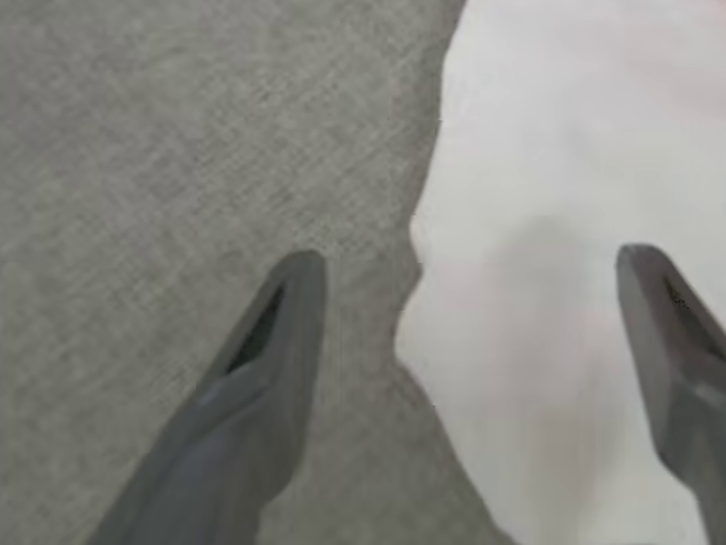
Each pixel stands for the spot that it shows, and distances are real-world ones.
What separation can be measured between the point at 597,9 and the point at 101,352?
0.374 feet

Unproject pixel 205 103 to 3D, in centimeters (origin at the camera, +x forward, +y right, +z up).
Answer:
(15.3, -3.2, 3.5)

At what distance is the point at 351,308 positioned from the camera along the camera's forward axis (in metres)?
0.144

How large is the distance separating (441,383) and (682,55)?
0.240ft

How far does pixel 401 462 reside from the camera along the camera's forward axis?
14.0 centimetres

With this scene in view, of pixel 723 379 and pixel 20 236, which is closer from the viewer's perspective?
pixel 723 379

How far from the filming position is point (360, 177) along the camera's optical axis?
0.146 meters

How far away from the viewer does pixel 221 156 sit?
151 millimetres

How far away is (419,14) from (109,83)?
0.066 m

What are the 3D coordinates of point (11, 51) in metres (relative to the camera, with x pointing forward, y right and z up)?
(0.158, -0.073, 0.046)

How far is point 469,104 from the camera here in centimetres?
13.4

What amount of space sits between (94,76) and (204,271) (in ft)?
0.157

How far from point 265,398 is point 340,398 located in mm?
59

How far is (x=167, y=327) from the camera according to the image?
149 millimetres

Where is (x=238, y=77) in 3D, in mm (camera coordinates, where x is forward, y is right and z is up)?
(153, -26, 40)

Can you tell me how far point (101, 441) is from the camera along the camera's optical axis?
149 mm

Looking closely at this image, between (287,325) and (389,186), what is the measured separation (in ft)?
0.190

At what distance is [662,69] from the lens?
0.124 metres

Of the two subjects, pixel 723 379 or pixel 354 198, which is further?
pixel 354 198

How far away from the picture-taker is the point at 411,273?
14.2 cm
